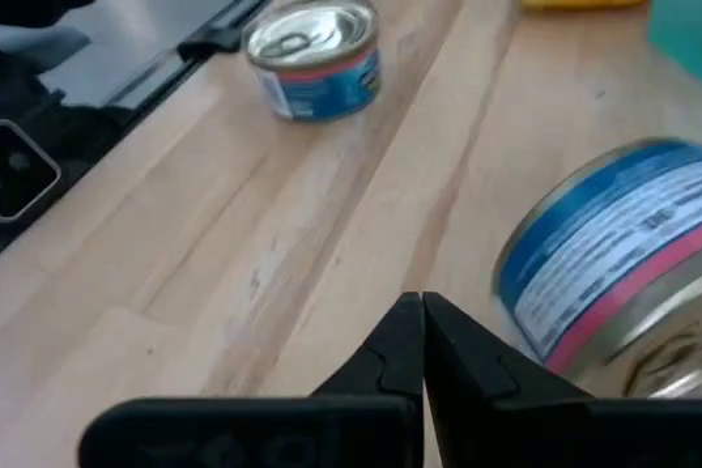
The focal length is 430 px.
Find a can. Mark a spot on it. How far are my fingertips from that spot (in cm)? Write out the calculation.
Where the fingertips would meet: pixel (419, 310), depth ≈ 10.9 cm
Can: pixel (313, 41), depth ≈ 24.9 cm
Ahead = object depth − fingertip depth = 24.9 − 10.9 = 14.0 cm
Right of the fingertips ≈ -4.9 cm
Down from the fingertips ≈ -13.5 cm
Distance = √(ahead² + right² + down²) = √(14.0² + (-4.9)² + (-13.5)²) = 20.1 cm
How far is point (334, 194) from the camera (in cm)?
22.9
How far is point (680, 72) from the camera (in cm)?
25.4
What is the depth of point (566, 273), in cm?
11.5
